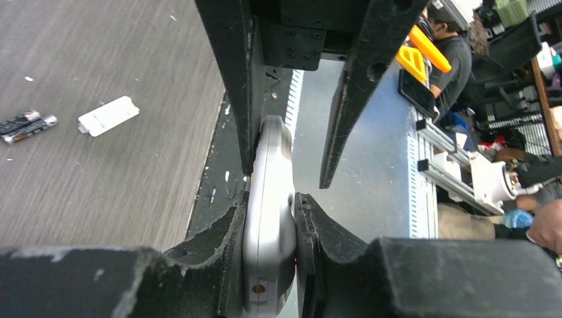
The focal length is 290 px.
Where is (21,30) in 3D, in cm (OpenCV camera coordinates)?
(-25.6, -12.8, 28.0)

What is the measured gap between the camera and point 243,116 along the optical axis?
0.155 m

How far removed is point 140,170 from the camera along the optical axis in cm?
31.5

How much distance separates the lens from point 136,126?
1.063 ft

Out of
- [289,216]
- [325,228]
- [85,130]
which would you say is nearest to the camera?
[325,228]

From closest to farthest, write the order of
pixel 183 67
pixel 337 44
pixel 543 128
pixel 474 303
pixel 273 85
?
pixel 474 303
pixel 337 44
pixel 183 67
pixel 273 85
pixel 543 128

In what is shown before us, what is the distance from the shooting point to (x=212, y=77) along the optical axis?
40.0 centimetres

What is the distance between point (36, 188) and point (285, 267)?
27.3 cm

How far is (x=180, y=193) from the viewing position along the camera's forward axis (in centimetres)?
33.6

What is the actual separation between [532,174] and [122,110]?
0.972 m

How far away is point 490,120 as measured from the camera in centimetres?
293.4

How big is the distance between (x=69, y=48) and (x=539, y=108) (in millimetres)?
3251

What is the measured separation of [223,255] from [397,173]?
24.74 inches

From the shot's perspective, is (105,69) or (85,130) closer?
(85,130)

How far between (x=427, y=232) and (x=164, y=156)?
0.594 metres

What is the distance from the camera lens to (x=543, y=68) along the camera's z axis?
7.521 ft

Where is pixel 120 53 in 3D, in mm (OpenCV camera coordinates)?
(-188, -125, 332)

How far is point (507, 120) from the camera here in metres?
2.797

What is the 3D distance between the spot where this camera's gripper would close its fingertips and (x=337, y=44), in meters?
0.100

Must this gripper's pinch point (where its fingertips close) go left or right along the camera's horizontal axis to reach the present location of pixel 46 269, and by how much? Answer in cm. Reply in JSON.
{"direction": "left", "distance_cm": 2.3}

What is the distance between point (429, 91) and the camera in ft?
2.689

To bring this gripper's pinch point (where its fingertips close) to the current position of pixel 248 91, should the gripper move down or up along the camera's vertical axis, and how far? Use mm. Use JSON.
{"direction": "up", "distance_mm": 53}

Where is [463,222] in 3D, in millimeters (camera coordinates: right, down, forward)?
(485, 169, 754)

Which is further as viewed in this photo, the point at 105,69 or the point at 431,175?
the point at 431,175

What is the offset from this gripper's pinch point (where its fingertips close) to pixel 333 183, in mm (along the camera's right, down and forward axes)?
(94, 23, 351)

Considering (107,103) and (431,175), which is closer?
(107,103)

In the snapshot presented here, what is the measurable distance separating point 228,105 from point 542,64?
2.953 meters
